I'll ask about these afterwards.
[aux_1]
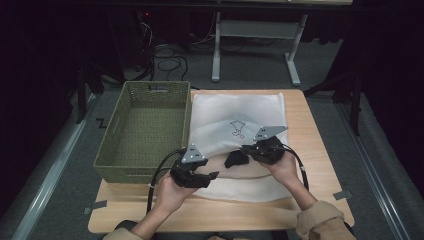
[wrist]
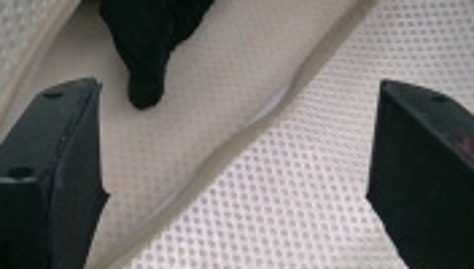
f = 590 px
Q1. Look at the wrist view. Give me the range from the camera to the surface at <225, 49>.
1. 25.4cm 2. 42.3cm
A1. 1

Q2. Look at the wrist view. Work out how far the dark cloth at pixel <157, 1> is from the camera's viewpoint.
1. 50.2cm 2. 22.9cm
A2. 2

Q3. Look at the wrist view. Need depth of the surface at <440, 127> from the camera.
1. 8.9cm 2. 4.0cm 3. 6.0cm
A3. 1

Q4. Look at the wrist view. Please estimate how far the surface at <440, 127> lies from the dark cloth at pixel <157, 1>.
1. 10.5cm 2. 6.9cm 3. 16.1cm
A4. 3

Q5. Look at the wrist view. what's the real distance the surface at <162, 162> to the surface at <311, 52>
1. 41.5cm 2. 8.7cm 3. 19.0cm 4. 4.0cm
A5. 2

